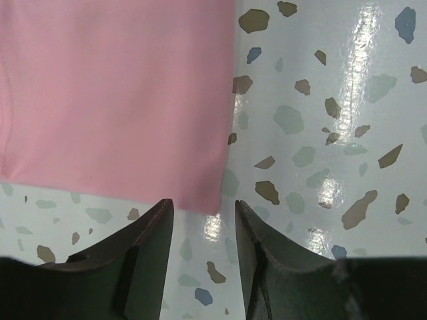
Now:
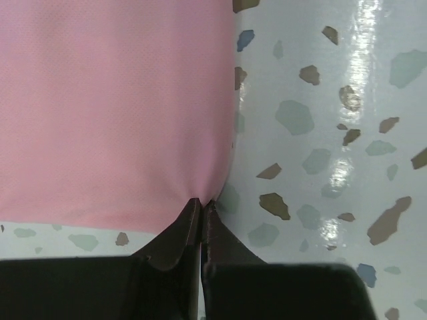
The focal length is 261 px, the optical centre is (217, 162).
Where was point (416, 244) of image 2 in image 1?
[380, 230]
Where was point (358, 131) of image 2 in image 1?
[338, 134]
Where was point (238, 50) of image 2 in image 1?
[247, 62]
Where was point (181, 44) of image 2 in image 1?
[202, 53]
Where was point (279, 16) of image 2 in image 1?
[281, 39]
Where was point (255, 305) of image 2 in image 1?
on the gripper
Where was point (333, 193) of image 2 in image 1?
[315, 184]
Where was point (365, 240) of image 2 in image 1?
[339, 225]
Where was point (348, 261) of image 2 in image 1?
[325, 243]
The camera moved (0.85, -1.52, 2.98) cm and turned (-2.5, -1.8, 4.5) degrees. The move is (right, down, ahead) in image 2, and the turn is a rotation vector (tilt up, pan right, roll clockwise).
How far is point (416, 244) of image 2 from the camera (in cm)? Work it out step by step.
In image 1: (380, 230)
Lens distortion: small
With the camera's turn undone = (380, 230) rotated by (2.5, 1.8, -4.5) degrees = (395, 206)
Disparity in y = 206 - 244 = -38 px
Pixels from centre = 206 - 162 = 44 px
Depth = (focal length × move down - pixels from centre × move ahead) / disparity = (261 × (-1.52) - 44 × 2.98) / (-38) = (-396.72 - 131.12) / (-38) = -527.84 / (-38) = 13.9 cm
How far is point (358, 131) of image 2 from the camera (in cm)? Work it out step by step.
In image 1: (338, 134)
Lens distortion: small
With the camera's turn undone = (338, 134) rotated by (2.5, 1.8, -4.5) degrees = (346, 112)
Disparity in y = 112 - 131 = -19 px
Pixels from centre = 112 - 162 = -50 px
Depth = (focal length × move down - pixels from centre × move ahead) / disparity = (261 × (-1.52) - (-50) × 2.98) / (-19) = (-396.72 - (-149)) / (-19) = -247.72 / (-19) = 13.0 cm
